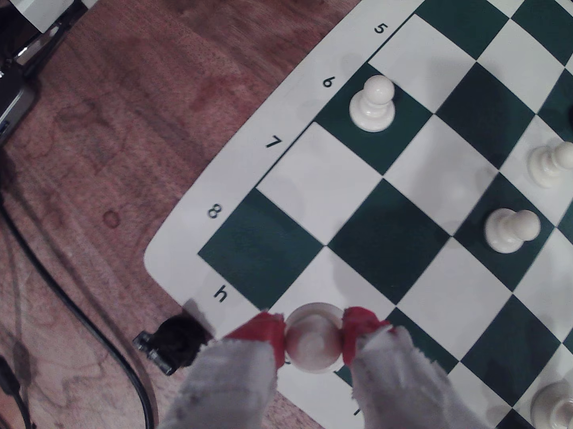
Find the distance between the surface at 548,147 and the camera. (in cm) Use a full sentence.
In camera coordinates, the surface at 548,147 has a depth of 18.8 cm.
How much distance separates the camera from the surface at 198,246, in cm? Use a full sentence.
The distance from the camera to the surface at 198,246 is 20.1 cm.
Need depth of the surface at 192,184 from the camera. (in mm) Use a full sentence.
Measured from the camera, the surface at 192,184 is 205 mm away.
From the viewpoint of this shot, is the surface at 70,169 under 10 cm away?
no
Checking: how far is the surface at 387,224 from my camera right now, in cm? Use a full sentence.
From the lens, the surface at 387,224 is about 19.7 cm away.
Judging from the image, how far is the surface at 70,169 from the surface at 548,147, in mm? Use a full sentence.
The distance separating the surface at 70,169 and the surface at 548,147 is roughly 219 mm.
